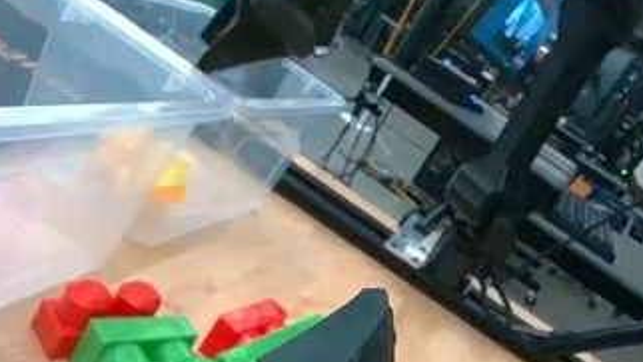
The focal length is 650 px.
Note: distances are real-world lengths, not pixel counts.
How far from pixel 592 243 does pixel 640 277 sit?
0.14 m

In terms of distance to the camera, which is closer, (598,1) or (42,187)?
(42,187)

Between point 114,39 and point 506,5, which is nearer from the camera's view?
point 114,39

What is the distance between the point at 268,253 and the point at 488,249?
0.26 meters

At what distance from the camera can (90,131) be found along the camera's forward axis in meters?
0.33

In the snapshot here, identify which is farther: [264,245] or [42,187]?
[264,245]

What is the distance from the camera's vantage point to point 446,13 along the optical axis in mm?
1289

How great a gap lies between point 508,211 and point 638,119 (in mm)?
4445

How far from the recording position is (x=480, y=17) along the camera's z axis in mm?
1256

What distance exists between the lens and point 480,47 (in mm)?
1307

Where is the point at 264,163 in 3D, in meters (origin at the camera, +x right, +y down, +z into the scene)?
(-0.050, -0.016, 0.635)

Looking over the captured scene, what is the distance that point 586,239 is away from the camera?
113.4 centimetres

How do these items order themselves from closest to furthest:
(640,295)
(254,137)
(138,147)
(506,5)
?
(138,147), (254,137), (640,295), (506,5)

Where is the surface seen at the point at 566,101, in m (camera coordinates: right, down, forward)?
(0.271, -0.090, 0.688)

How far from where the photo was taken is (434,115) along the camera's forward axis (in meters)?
1.22

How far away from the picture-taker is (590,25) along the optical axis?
0.65m

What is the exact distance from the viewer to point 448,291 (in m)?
0.75

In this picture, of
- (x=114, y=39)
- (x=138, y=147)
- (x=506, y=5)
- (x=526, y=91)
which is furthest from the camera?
(x=506, y=5)

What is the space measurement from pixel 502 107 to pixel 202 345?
1121 mm

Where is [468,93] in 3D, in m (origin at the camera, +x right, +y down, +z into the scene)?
(0.296, -0.177, 1.283)

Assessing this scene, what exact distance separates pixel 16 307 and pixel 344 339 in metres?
0.39

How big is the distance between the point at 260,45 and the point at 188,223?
6.63 inches

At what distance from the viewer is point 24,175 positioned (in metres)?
0.33
